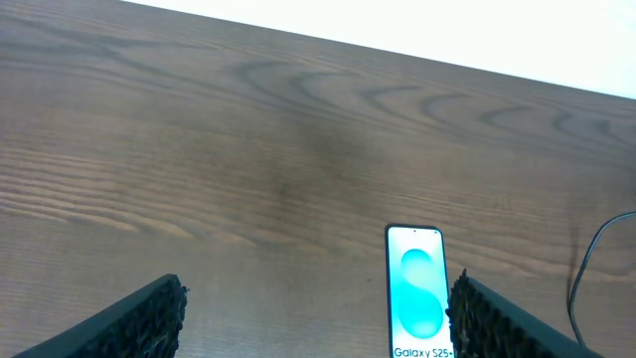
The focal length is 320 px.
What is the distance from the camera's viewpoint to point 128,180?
1.273ft

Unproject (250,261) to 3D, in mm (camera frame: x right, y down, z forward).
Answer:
(-80, 95, 374)

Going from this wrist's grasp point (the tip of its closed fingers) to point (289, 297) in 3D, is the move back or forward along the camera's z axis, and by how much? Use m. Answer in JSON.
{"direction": "forward", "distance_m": 0.270}

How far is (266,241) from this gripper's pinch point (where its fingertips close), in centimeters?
30.1

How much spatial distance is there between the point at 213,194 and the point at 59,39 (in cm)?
32.4

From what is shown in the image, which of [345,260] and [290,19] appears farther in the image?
[290,19]

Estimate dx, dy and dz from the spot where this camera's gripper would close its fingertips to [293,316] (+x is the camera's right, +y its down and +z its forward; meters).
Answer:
(-0.029, 0.119, 0.263)

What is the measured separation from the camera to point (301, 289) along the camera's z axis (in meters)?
0.371

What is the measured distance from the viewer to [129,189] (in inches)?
15.13

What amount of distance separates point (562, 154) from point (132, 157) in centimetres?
63.8

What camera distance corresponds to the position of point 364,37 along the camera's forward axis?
52.5cm

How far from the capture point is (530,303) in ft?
1.339

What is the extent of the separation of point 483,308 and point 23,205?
0.466 meters

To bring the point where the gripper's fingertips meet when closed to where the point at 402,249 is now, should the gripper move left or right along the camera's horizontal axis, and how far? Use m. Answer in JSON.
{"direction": "right", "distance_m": 0.104}

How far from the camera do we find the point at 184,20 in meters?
0.501

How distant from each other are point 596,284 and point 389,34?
1.533 feet

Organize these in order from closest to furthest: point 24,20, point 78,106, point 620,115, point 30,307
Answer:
point 30,307 → point 78,106 → point 24,20 → point 620,115

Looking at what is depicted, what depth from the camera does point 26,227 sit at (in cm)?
35.0

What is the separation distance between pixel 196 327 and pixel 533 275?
0.423 metres

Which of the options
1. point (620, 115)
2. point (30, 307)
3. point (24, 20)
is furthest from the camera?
point (620, 115)

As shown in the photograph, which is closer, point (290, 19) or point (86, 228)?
point (86, 228)

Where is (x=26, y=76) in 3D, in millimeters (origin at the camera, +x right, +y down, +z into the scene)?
(-387, -136, 421)

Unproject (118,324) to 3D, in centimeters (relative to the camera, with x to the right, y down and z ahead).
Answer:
(-4.2, 3.0, 6.6)

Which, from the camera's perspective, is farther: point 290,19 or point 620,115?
point 620,115

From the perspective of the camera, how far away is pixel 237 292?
358mm

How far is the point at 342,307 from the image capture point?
0.370 meters

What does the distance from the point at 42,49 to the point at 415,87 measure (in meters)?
0.545
